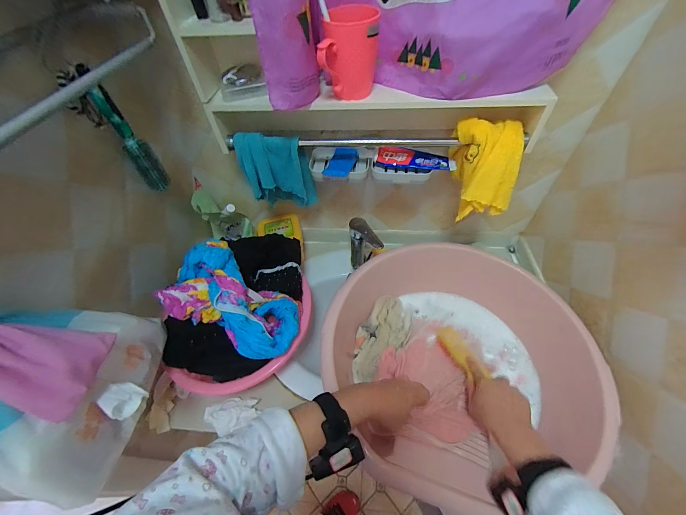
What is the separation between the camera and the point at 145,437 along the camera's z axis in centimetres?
63.4

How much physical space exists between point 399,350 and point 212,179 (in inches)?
24.11

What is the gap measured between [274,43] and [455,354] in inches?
24.01

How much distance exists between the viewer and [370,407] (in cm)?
38.7

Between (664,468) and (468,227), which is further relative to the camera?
(468,227)

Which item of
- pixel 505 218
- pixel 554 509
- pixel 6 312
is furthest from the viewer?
pixel 505 218

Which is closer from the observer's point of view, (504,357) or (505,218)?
(504,357)

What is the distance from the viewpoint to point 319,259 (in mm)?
823

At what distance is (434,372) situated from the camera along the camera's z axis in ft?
1.800

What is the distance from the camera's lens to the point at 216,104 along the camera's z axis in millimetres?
539

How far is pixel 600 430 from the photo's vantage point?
1.417ft

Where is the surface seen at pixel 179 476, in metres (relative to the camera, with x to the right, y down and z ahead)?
(-0.149, 0.199, 0.263)

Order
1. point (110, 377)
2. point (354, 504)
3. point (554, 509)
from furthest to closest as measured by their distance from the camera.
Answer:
point (354, 504) > point (110, 377) > point (554, 509)

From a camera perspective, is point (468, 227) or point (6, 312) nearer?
point (6, 312)

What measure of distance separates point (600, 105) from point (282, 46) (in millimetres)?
601

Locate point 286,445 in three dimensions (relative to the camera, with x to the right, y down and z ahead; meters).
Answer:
(-0.061, 0.205, 0.315)

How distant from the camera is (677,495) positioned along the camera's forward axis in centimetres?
41.3

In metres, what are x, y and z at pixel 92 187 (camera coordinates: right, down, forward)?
(-0.415, -0.116, 0.479)

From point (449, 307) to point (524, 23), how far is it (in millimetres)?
532

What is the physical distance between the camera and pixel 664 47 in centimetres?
43.2

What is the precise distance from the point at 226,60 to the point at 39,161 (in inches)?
14.46

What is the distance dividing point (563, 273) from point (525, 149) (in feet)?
1.002

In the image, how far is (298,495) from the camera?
1.048 ft
